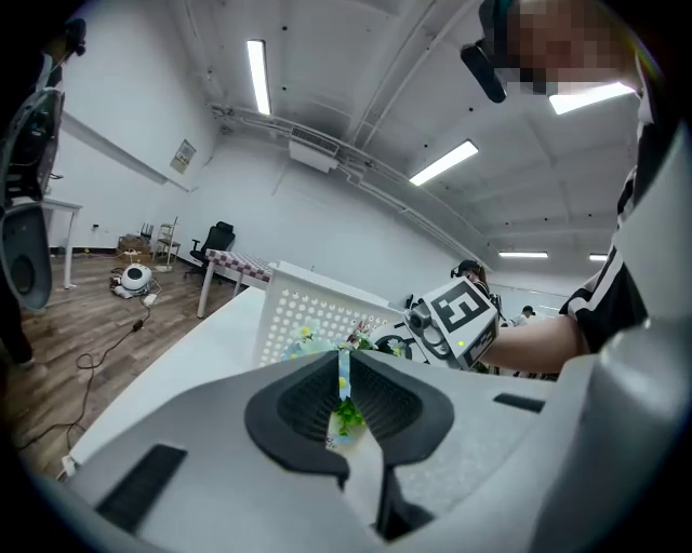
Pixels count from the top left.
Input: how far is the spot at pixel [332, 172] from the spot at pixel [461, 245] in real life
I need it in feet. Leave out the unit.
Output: 11.9
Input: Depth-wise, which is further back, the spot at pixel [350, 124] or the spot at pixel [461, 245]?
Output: spot at pixel [461, 245]
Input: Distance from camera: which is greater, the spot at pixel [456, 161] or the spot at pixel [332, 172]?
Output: spot at pixel [332, 172]
